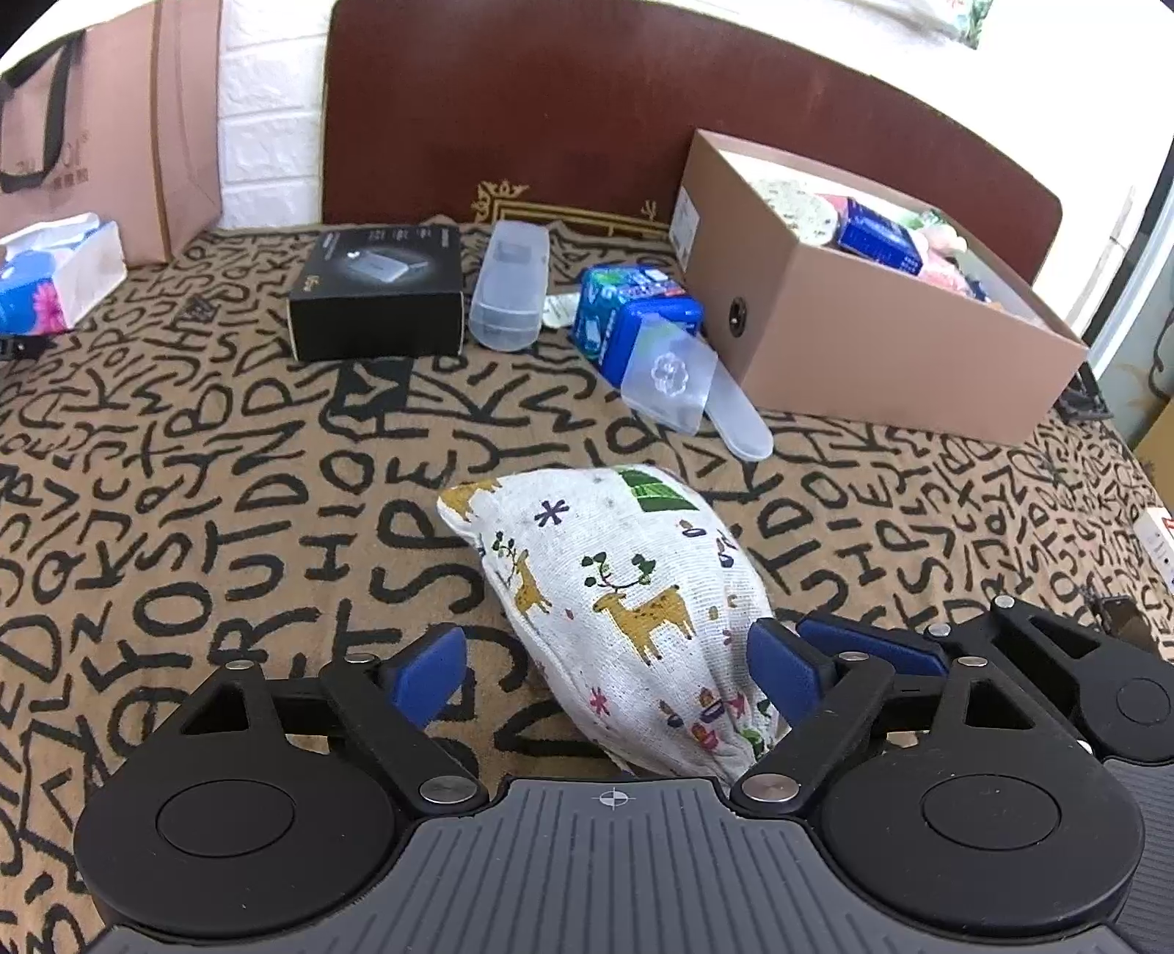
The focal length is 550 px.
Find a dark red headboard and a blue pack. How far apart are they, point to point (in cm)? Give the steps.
Dark red headboard: pixel (478, 111), depth ≈ 38.8 cm
Blue pack: pixel (617, 296), depth ≈ 28.6 cm
Difference across the image ≈ 26.3 cm
Depth difference = 38.8 - 28.6 = 10.2 cm
Straight-line distance = √(difference across the image² + depth difference²) = √(26.3² + 10.2²) = 28.2 cm
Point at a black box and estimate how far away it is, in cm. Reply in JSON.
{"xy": [376, 289], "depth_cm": 26.4}
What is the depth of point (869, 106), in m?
0.393
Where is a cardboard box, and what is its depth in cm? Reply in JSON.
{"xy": [833, 332], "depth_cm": 29.2}
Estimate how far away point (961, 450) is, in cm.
36.3
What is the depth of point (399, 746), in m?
0.068
